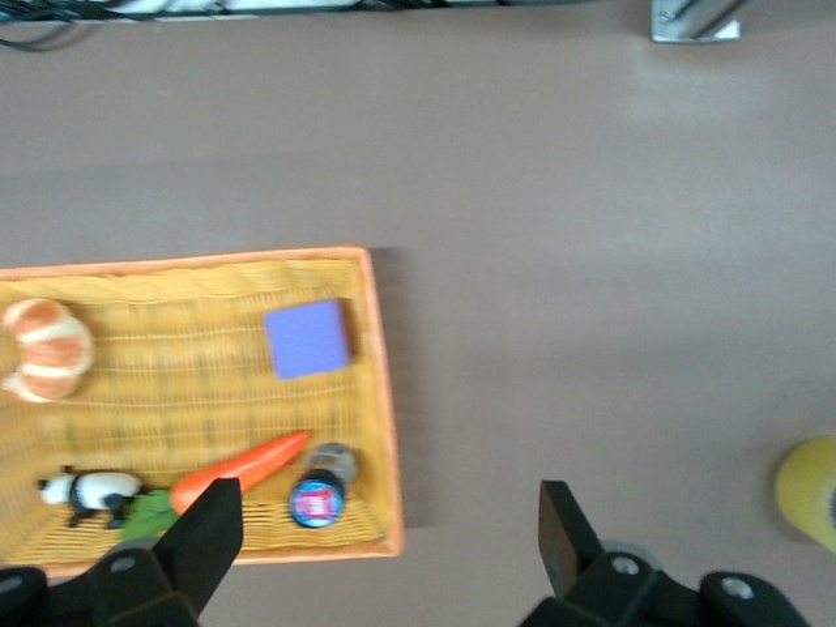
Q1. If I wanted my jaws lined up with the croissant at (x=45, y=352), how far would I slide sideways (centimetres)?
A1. left 32.9cm

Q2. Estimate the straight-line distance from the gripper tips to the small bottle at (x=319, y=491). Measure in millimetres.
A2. 285mm

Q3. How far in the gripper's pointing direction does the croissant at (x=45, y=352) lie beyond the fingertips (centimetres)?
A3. 28.8cm

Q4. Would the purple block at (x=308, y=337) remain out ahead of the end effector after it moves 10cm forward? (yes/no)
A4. yes

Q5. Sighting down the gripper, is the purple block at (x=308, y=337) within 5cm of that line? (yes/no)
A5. no

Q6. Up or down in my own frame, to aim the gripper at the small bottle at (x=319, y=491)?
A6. down

